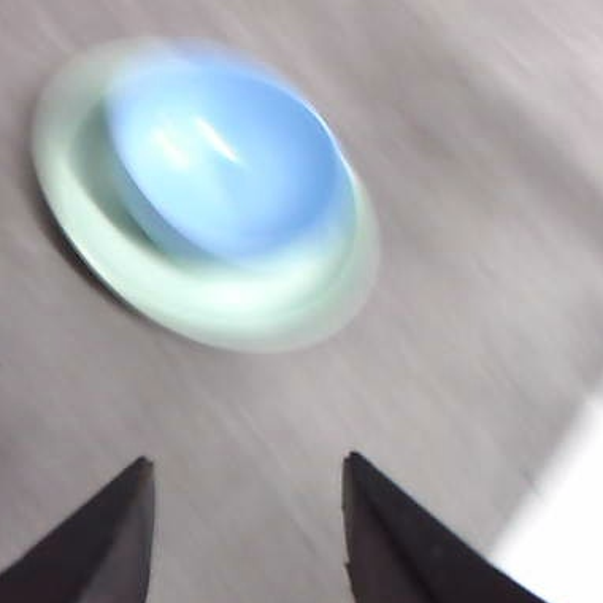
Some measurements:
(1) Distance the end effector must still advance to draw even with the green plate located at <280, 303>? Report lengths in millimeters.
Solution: 297 mm
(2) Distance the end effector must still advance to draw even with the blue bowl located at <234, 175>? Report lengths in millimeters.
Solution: 347 mm
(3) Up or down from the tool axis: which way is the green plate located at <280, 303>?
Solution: down
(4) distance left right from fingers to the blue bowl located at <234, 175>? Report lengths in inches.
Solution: left by 0.5 in
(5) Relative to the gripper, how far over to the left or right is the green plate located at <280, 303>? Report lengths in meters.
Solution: right by 0.016 m
